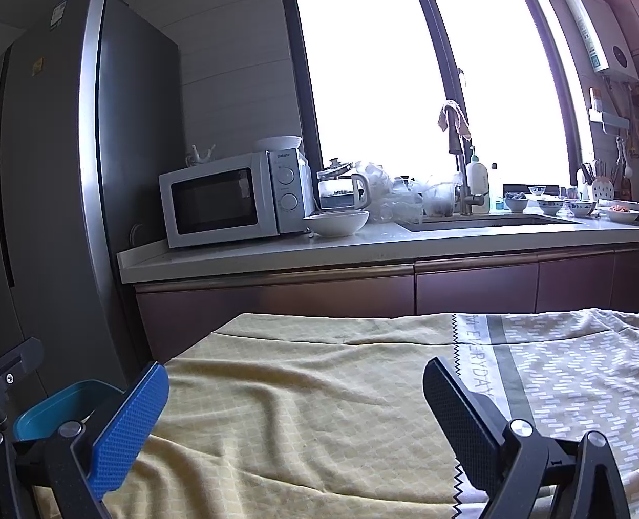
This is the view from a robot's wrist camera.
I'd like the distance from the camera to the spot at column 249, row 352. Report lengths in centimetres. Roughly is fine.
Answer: The camera is 40 centimetres from the spot at column 249, row 352.
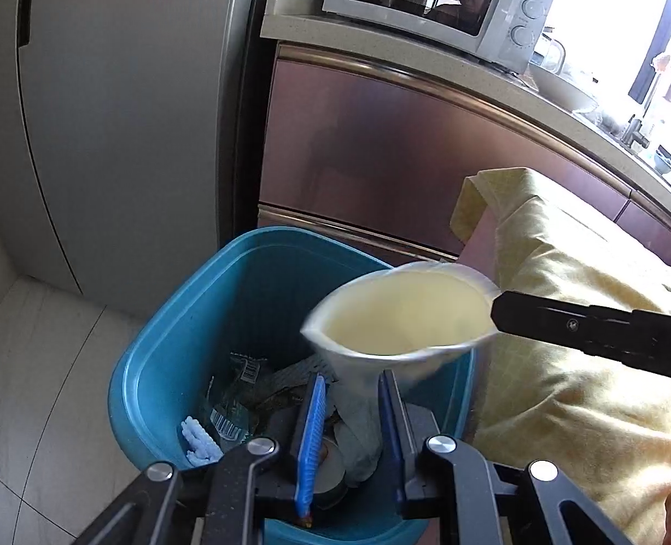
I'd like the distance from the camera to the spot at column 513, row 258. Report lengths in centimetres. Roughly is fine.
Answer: The camera is 25 centimetres from the spot at column 513, row 258.
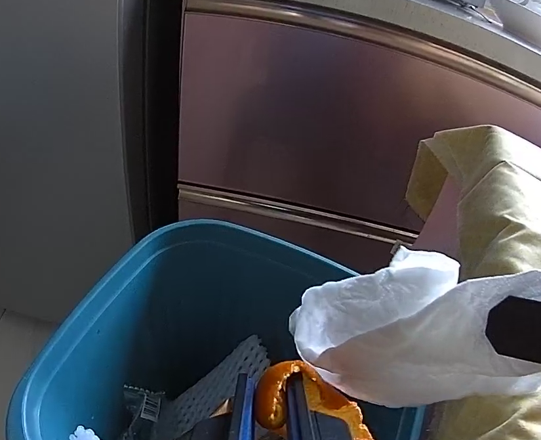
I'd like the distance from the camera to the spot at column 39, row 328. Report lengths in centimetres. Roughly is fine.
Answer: The camera is 88 centimetres from the spot at column 39, row 328.
